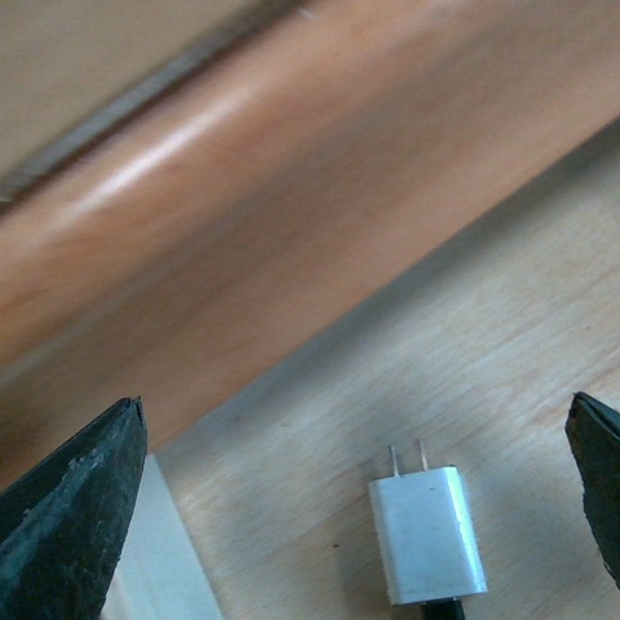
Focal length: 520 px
Distance from the end of the fingers to the charger at column 426, row 536, please. Answer in mm. A rough figure will do. -> 130
